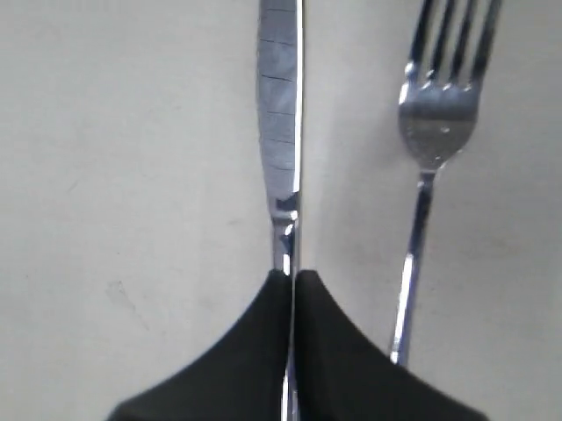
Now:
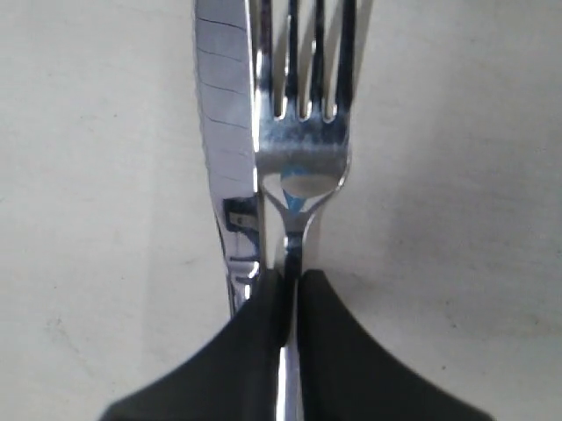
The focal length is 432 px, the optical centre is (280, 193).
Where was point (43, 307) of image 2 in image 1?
[106, 271]
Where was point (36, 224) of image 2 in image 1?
[105, 201]
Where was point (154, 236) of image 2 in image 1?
[206, 204]
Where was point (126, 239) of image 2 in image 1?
[182, 208]
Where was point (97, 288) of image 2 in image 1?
[156, 251]
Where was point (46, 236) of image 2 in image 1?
[113, 210]
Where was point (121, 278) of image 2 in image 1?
[177, 241]
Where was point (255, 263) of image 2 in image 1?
[291, 216]
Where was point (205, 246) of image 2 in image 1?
[248, 209]
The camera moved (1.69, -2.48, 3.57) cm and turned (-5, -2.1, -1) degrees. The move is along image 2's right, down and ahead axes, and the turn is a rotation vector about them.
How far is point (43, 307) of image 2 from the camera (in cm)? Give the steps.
Match in image 1: (106, 271)
Lens distortion: small
With the camera's turn undone = (106, 271) rotated by (5, 2.1, 1) degrees = (125, 229)
Parallax in x = 125 - 43 = 82 px
Pixels from centre = 125 - 280 = -155 px
Depth = (focal length * move right - pixels from centre * move ahead) / parallax = (432 * 1.69 - (-155) * 3.57) / 82 = (730.08 - (-553.35)) / 82 = 1283.43 / 82 = 15.7 cm
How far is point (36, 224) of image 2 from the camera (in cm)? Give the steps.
Match in image 1: (105, 201)
Lens distortion: small
With the camera's turn undone = (105, 201) rotated by (5, 2.1, 1) degrees = (123, 161)
Parallax in x = 123 - 36 = 87 px
Pixels from centre = 123 - 280 = -157 px
Depth = (focal length * move right - pixels from centre * move ahead) / parallax = (432 * 1.69 - (-157) * 3.57) / 87 = (730.08 - (-560.49)) / 87 = 1290.57 / 87 = 14.8 cm
